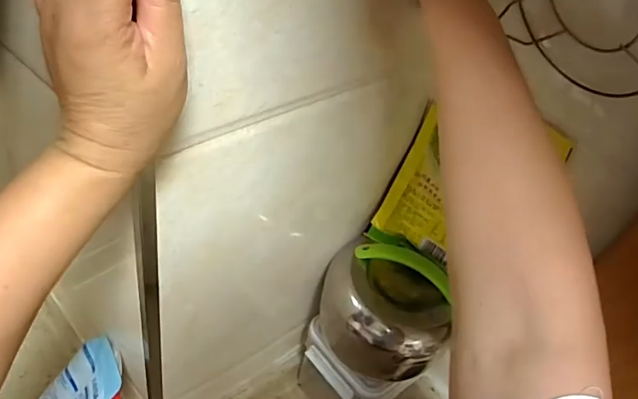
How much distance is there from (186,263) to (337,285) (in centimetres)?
17.5

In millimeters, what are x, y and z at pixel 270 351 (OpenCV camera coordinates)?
(-49, 168, 547)

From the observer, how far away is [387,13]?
35.0 cm

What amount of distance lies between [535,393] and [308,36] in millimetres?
234

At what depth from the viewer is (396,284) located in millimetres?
479

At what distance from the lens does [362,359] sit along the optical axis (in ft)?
1.626

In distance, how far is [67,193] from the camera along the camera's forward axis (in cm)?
19.8

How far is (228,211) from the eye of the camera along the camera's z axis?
34.6cm

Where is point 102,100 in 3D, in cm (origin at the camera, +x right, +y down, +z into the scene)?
(-8.7, -4.2, 19.2)

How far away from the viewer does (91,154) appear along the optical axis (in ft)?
0.675

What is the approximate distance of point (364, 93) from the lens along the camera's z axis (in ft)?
1.286

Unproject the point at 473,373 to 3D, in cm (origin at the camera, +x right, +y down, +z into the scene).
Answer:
(7.6, 7.8, 22.0)

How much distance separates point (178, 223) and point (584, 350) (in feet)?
0.803

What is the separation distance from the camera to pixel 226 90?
0.277m

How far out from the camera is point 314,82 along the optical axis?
1.104ft
